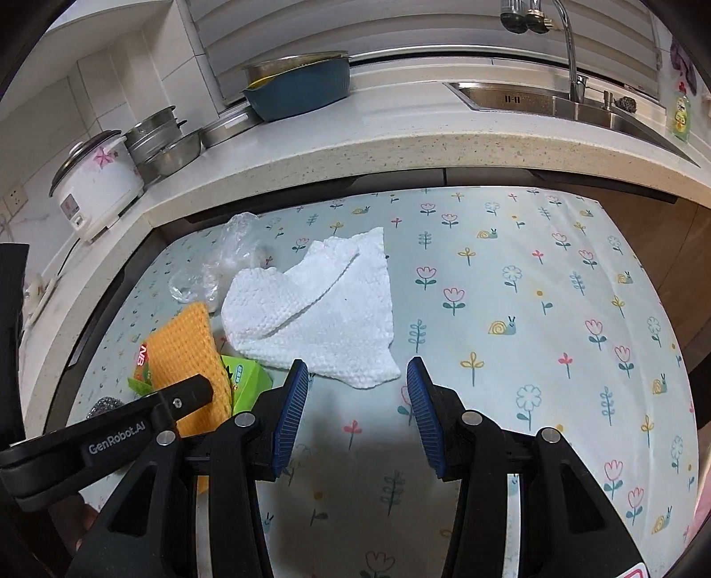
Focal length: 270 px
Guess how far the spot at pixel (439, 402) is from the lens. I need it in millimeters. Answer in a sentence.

The depth of the spot at pixel (439, 402) is 89 mm.

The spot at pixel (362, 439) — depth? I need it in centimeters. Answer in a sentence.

From where the picture was taken, the spot at pixel (362, 439) is about 13.9 cm away.

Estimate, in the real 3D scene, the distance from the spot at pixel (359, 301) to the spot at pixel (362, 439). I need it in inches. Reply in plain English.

Straight-line distance, the spot at pixel (359, 301) to the spot at pixel (362, 439): 4.0 in.

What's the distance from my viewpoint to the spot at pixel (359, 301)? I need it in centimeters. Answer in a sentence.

Measured from the camera, the spot at pixel (359, 301) is 20.6 cm away.

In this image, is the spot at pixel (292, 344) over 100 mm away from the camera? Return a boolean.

True

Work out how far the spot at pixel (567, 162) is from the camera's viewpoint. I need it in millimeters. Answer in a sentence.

The spot at pixel (567, 162) lies at roughly 216 mm from the camera.

